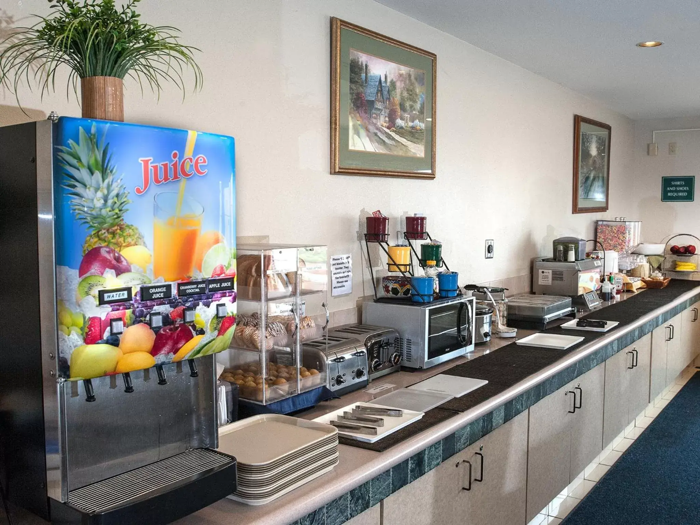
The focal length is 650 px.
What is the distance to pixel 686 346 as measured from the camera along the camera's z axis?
5.14 meters

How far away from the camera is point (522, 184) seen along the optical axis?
13.8 ft

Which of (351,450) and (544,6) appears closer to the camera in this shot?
(351,450)

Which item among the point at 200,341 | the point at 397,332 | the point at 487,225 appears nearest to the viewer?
the point at 200,341

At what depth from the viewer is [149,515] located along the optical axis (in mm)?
1129

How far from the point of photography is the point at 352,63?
267 centimetres

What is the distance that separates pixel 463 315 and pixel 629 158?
4.24 m

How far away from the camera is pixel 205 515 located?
131 cm

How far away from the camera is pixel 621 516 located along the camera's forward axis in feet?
9.95

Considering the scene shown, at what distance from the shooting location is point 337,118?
2.61 meters

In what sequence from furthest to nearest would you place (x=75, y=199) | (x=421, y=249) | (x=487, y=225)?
(x=487, y=225) → (x=421, y=249) → (x=75, y=199)

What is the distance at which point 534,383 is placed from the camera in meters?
2.38

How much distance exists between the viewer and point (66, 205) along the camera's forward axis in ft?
3.48

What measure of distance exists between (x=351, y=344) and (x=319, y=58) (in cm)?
113

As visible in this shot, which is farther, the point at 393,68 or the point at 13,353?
the point at 393,68

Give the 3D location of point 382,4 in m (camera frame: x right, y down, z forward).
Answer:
(0.14, -1.13, 2.84)

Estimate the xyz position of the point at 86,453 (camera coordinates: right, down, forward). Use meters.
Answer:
(-0.49, 0.35, 1.20)

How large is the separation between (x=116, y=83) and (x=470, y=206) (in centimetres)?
263

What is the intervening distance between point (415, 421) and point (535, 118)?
118 inches

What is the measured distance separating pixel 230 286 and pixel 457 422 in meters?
0.91

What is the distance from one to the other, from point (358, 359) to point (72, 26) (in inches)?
55.5

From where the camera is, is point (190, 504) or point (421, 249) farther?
point (421, 249)

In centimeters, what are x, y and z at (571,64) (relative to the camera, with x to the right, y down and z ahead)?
(137, -123, 400)
